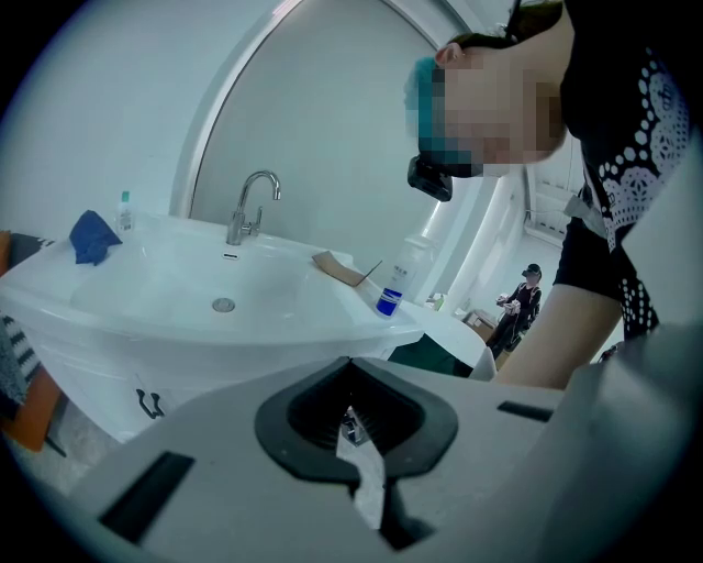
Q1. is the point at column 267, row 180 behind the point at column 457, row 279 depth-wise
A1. No

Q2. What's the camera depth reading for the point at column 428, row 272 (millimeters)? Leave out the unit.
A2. 1332

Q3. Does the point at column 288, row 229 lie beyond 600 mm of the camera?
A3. Yes

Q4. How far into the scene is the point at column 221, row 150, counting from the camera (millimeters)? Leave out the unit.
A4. 479

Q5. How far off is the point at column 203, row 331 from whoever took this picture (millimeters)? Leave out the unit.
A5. 179

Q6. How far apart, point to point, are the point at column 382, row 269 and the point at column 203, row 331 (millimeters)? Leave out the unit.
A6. 1215

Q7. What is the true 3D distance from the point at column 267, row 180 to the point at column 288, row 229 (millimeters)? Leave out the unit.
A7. 253

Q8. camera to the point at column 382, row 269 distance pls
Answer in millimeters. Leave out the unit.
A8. 1290

